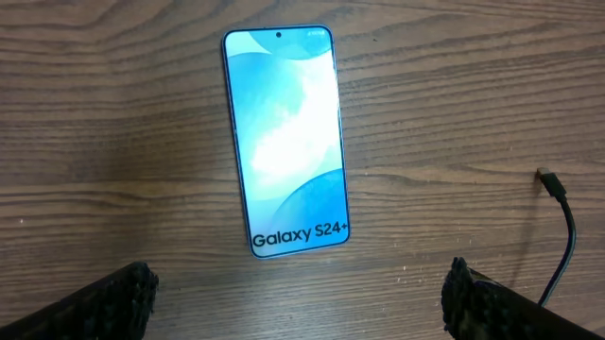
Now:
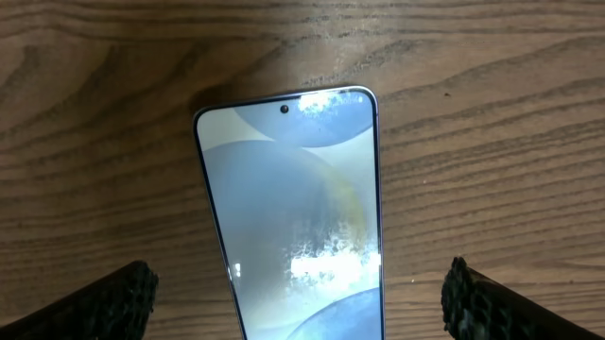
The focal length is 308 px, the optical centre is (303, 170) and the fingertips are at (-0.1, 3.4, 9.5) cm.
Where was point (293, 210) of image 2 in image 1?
[282, 102]
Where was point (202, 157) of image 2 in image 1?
[227, 62]
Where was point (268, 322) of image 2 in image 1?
[264, 196]
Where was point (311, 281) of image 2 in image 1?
[295, 161]
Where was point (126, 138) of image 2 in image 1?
[177, 50]
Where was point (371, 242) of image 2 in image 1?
[335, 130]
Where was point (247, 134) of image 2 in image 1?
[255, 48]
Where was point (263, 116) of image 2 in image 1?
[265, 38]
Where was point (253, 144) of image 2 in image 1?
[259, 55]
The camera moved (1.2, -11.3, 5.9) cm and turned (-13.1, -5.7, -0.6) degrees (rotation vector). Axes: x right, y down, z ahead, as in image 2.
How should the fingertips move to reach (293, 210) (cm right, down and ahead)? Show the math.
Same point in image 1: (282, 102)
Lens distortion: small
With the camera's turn undone = (282, 102) rotated by (13.1, 5.7, 0.6) degrees = (314, 23)
Shift in y = 23 - 210 = -187 px
Pixels from centre = 23 - 170 = -147 px
Depth = (focal length * move down - pixels from centre * move ahead) / shift = (308 * (-11.3) - (-147) * 5.9) / (-187) = (-3480.4 - (-867.3)) / (-187) = -2613.1 / (-187) = 14.0 cm
Right of the camera = (x - centre x) * depth / focal length = (293 - 303) * 14.0 / 308 = -0.5 cm
Down from the camera = (y - centre y) * depth / focal length = (210 - 170) * 14.0 / 308 = 1.8 cm
From the fingertips = (right, down, depth) - fingertips = (-0.5, 1.8, 14.0) - (-0.1, 3.4, 9.5) = (-0.4, -1.6, 4.5) cm
Is that point where the fingertips would close? no
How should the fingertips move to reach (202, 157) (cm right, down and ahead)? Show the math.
Same point in image 1: (227, 62)
Lens distortion: small
With the camera's turn undone = (227, 62) rotated by (13.1, 5.7, 0.6) degrees = (254, -23)
Shift in y = -23 - 157 = -180 px
Pixels from centre = -23 - 170 = -193 px
Depth = (focal length * move down - pixels from centre * move ahead) / shift = (308 * (-11.3) - (-193) * 5.9) / (-180) = (-3480.4 - (-1138.7)) / (-180) = -2341.7 / (-180) = 13.0 cm
Right of the camera = (x - centre x) * depth / focal length = (202 - 303) * 13.0 / 308 = -4.3 cm
Down from the camera = (y - centre y) * depth / focal length = (157 - 170) * 13.0 / 308 = -0.5 cm
From the fingertips = (right, down, depth) - fingertips = (-4.3, -0.5, 13.0) - (-0.1, 3.4, 9.5) = (-4.2, -3.9, 3.5) cm
Is that point where the fingertips would close? no
